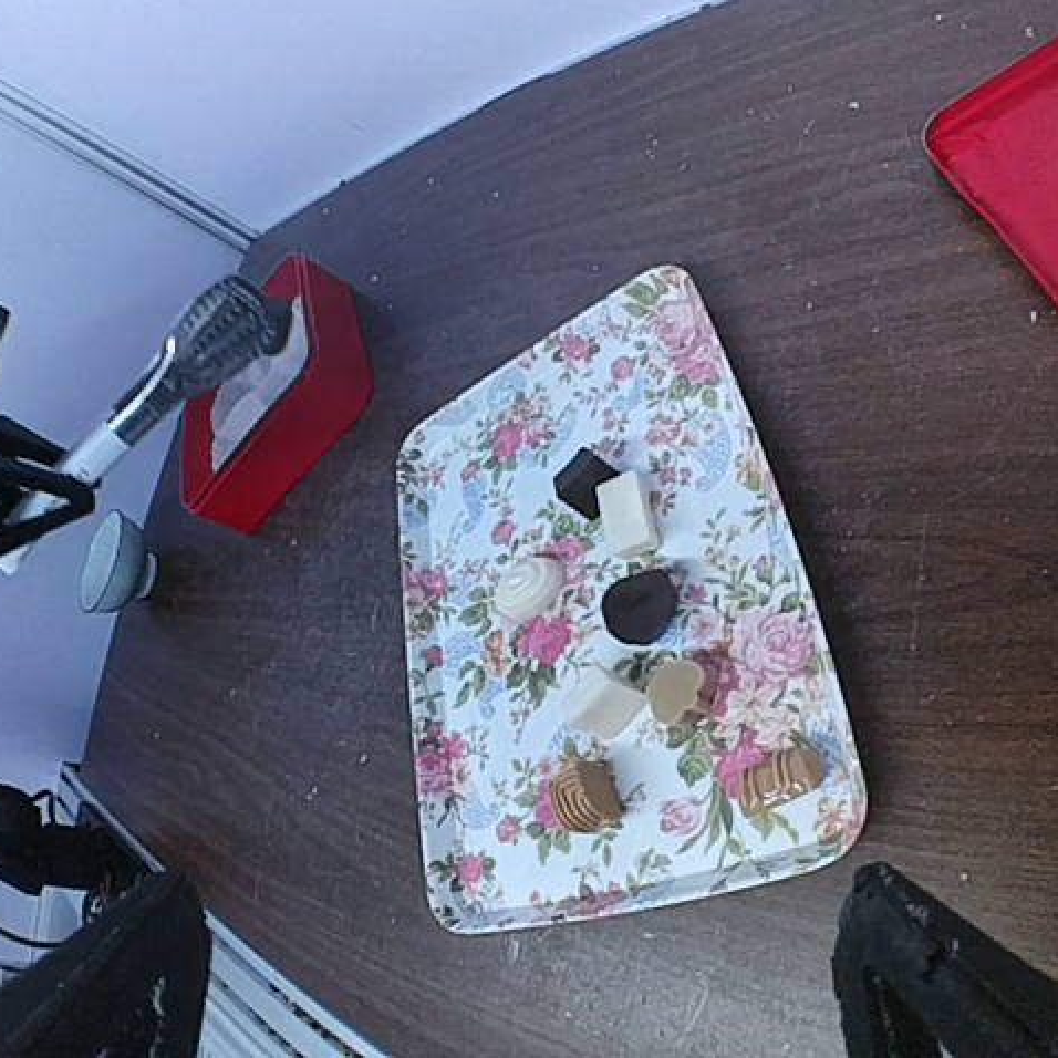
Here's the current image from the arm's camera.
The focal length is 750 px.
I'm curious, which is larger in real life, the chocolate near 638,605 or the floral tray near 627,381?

the floral tray

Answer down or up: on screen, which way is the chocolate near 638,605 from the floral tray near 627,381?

down

